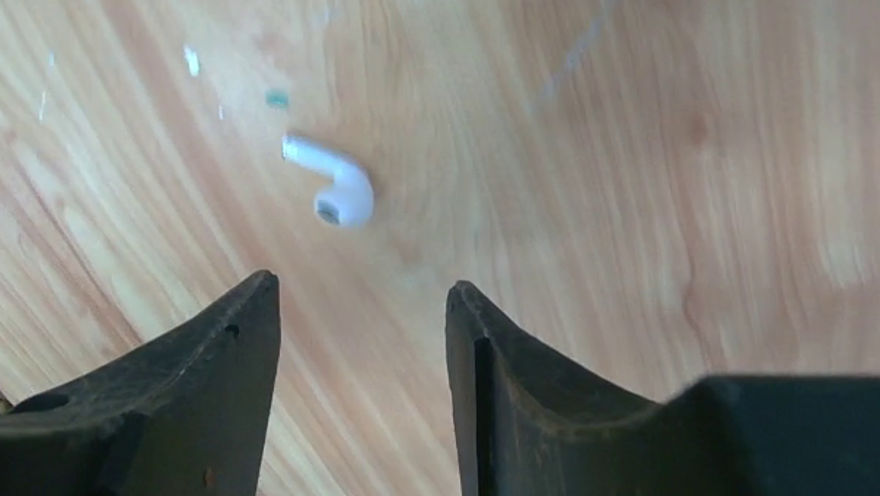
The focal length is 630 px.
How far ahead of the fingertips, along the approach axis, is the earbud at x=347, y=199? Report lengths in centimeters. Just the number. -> 4.2
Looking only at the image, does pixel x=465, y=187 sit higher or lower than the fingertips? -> higher
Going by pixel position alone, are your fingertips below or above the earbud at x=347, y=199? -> below
